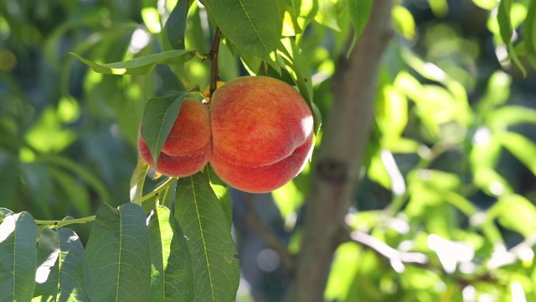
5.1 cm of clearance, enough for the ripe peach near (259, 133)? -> No
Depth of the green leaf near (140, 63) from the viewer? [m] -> Roughly 0.694 m
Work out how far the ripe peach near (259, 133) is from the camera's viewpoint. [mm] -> Roughly 720 mm
